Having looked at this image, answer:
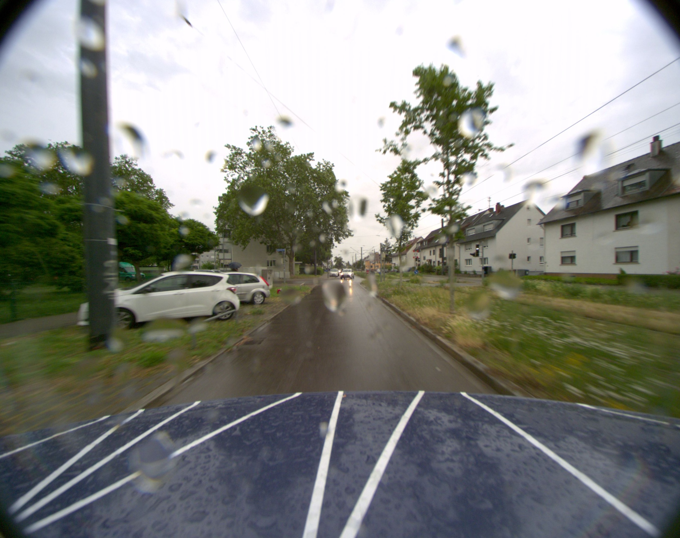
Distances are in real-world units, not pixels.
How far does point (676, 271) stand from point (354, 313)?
23845mm

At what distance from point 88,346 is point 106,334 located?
1081mm

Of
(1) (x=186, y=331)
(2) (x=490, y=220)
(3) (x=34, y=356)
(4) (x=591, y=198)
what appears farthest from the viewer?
(2) (x=490, y=220)

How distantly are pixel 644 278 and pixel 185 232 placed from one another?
97.4 feet

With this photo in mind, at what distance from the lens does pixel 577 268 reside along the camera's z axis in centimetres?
2333

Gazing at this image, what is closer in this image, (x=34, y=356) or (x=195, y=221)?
(x=34, y=356)

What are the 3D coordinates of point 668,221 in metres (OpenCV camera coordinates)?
(23.00, -3.49, 16.79)

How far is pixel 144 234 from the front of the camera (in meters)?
10.8

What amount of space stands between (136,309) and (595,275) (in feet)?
106

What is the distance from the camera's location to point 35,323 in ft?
23.0

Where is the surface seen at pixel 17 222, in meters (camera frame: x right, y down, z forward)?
(-8.95, -1.35, 6.60)

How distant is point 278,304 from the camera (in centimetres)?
1138

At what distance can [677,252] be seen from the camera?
53.8 feet

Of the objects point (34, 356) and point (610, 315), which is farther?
point (610, 315)

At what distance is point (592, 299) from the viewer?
10.7 meters

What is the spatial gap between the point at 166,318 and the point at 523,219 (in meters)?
43.5

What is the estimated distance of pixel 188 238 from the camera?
14.9 meters

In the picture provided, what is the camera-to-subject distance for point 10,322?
6.73 metres

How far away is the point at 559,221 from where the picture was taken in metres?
25.1

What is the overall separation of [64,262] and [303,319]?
11.6 m

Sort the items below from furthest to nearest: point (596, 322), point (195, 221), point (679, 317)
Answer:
1. point (195, 221)
2. point (679, 317)
3. point (596, 322)

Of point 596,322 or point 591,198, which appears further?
point 591,198

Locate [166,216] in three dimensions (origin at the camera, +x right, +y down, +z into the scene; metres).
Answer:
(-8.75, -2.73, 11.96)
